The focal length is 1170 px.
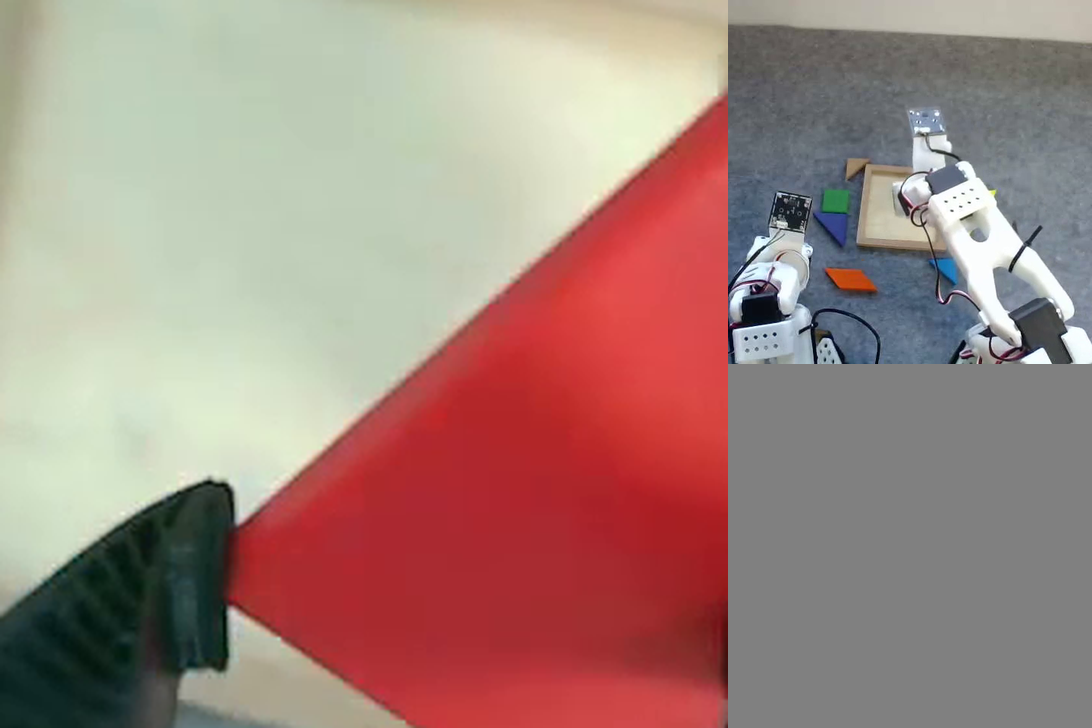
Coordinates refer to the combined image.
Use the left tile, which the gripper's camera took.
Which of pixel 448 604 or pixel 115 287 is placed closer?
pixel 448 604

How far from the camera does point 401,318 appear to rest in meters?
0.17

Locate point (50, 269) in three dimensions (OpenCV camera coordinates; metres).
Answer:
(-0.047, -0.014, 0.174)

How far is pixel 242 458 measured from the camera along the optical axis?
177 mm

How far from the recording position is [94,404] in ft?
0.58

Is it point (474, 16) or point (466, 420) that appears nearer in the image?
point (466, 420)

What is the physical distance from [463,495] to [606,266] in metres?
0.03

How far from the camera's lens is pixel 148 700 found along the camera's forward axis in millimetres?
98

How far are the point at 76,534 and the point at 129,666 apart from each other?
0.09 meters

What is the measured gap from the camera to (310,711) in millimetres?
176

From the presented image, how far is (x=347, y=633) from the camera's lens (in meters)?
0.12

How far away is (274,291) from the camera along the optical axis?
0.17 metres

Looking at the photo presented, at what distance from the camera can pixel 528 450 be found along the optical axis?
10.5 centimetres

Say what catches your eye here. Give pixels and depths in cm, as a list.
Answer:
- red triangle [583, 487]: 10.7 cm

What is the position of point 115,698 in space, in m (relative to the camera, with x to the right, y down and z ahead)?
(-0.020, 0.026, 0.094)

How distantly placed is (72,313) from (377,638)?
81 millimetres

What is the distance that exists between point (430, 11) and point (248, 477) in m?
0.07
